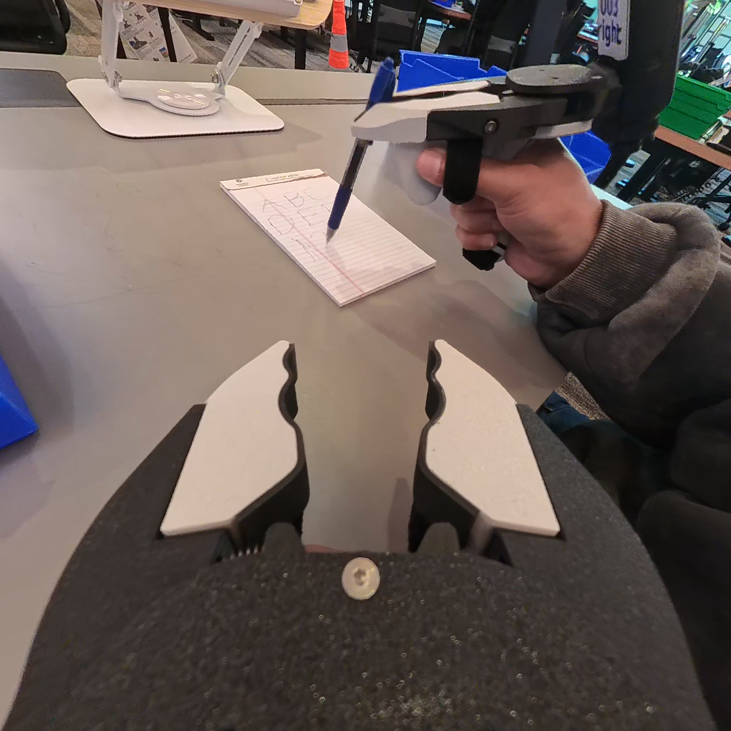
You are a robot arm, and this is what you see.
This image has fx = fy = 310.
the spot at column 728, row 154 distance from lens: 44in
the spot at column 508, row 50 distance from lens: 115in
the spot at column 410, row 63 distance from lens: 18in
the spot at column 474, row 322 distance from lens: 11in
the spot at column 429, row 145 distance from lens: 8in
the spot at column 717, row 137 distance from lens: 45in
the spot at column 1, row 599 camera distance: 5in
